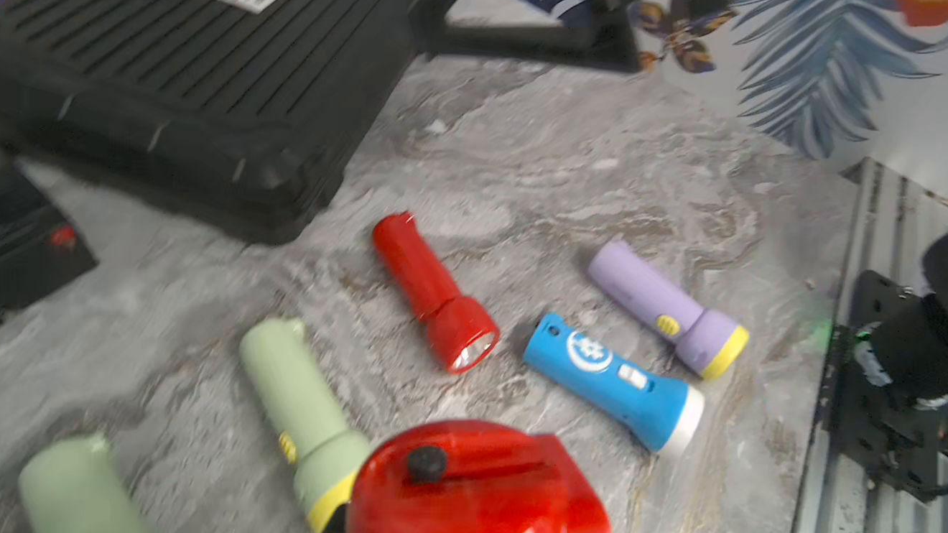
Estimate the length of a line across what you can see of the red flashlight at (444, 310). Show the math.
True span ≈ 12.4 cm
Opposite edges: (380, 221), (480, 360)
Apparent span = √((480 − 380)² + (360 − 221)²) = 171 px
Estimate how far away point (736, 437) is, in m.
0.352
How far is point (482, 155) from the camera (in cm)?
47.2
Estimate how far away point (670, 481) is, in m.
0.323
